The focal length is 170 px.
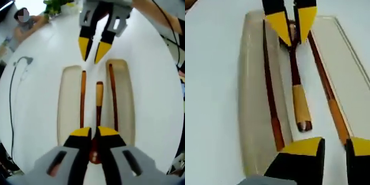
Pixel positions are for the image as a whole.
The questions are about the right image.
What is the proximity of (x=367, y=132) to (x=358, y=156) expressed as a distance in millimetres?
101

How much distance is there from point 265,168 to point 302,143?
0.239 ft

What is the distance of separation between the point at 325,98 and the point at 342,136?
49mm

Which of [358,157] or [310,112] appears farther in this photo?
[310,112]

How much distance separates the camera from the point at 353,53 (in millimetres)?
217

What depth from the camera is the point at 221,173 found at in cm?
15.4

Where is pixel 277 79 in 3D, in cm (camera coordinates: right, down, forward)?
(0.0, -1.6, 20.5)

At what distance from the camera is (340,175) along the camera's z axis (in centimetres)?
14.2

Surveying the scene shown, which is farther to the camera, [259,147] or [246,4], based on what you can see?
[246,4]

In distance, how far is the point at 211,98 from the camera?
0.651 ft

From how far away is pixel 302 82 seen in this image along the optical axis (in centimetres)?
20.0

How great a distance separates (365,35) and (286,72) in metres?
0.15

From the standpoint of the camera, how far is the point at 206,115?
18.8cm

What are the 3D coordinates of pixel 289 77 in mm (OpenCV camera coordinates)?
(15, -19, 205)

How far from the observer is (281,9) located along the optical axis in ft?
0.51

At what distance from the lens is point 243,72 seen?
8.40 inches

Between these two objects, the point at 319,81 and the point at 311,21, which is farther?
the point at 319,81
